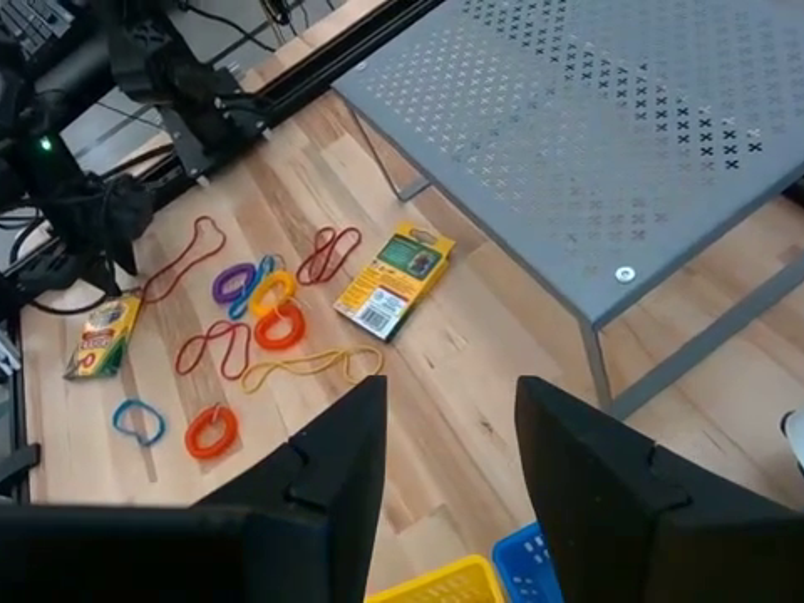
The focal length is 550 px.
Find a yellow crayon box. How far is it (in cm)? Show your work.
Location: (391, 285)
Edge pixels: (358, 325), (433, 233)
Apparent size = √((433 − 358)² + (325 − 233)²) = 119 px
Real size ≈ 11.5 cm
Distance = focal length × real size / apparent size = 550 × 11.5 / 119 = 53.2 cm
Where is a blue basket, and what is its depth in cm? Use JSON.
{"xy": [521, 553], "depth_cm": 33.0}
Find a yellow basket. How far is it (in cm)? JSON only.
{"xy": [473, 570], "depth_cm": 32.4}
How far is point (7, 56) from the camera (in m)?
0.486
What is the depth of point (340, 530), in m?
0.065
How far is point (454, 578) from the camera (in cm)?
32.6
